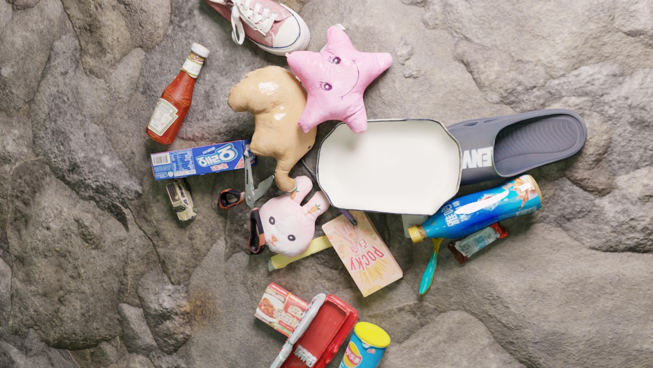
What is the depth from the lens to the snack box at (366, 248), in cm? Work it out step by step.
Edge pixels: (340, 215), (384, 286)
Actual size across the view ≈ 15.8 cm
Size in pixels = √((384 - 340)² + (286 - 215)²) = 84 px
Focal length ≈ 470 px
Distance from the camera = focal length × actual size / size in pixels = 470 × 15.8 / 84 = 88.4 cm
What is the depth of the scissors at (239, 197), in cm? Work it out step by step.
Edge pixels: (246, 145), (257, 254)
Actual size across the view ≈ 20.5 cm
Size in pixels = √((257 - 246)² + (254 - 145)²) = 110 px
Distance from the camera = focal length × actual size / size in pixels = 470 × 20.5 / 110 = 87.6 cm
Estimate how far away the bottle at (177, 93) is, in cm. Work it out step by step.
Edge pixels: (203, 46), (155, 141)
Actual size across the view ≈ 20.9 cm
Size in pixels = √((203 - 155)² + (141 - 46)²) = 106 px
Distance from the camera = focal length × actual size / size in pixels = 470 × 20.9 / 106 = 92.7 cm
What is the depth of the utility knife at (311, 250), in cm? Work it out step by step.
Edge pixels: (267, 266), (329, 240)
Actual size across the view ≈ 13.1 cm
Size in pixels = √((329 - 267)² + (266 - 240)²) = 67 px
Distance from the camera = focal length × actual size / size in pixels = 470 × 13.1 / 67 = 91.9 cm
